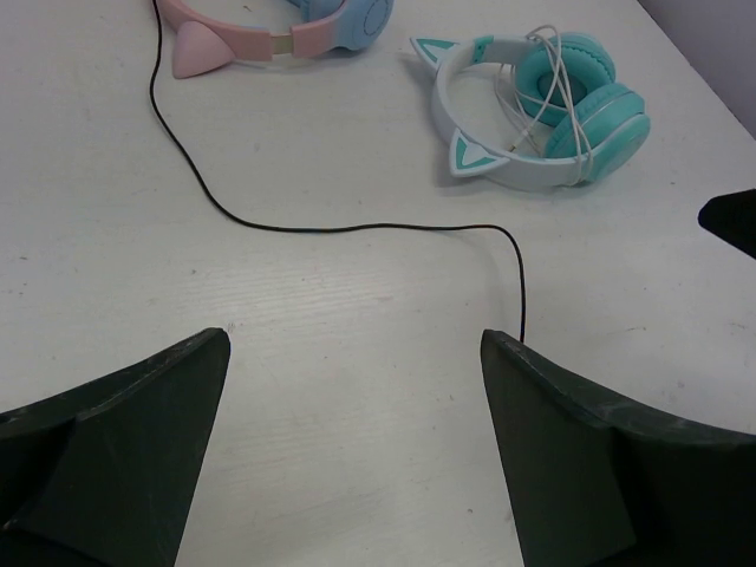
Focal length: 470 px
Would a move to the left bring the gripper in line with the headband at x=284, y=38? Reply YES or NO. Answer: YES
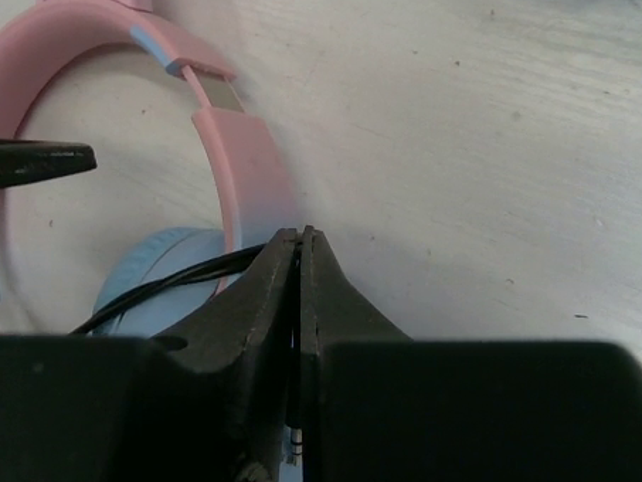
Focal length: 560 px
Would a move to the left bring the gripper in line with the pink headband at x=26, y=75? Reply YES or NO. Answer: YES
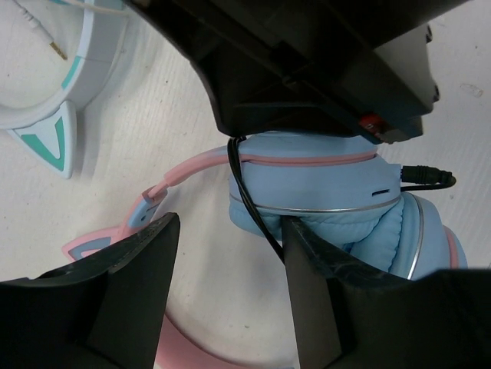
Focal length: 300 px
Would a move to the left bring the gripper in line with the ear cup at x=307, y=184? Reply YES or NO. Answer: NO
